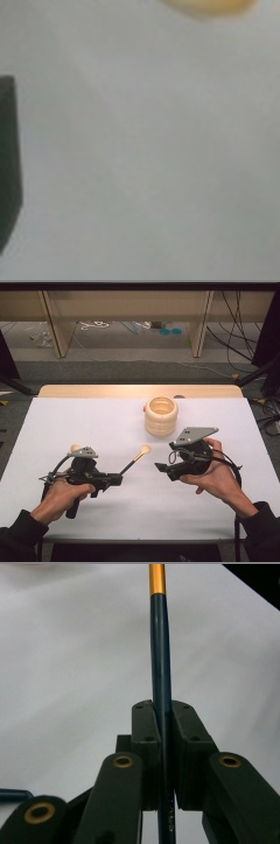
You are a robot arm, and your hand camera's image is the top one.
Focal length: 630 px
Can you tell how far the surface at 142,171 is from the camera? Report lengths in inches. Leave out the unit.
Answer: 10
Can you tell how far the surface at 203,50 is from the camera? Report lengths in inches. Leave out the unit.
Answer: 11
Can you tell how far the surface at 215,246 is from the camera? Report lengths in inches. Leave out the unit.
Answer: 9
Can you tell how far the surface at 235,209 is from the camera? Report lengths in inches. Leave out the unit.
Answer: 9
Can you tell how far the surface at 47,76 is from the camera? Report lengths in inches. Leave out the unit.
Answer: 10
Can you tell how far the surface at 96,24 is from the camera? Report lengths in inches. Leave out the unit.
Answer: 11
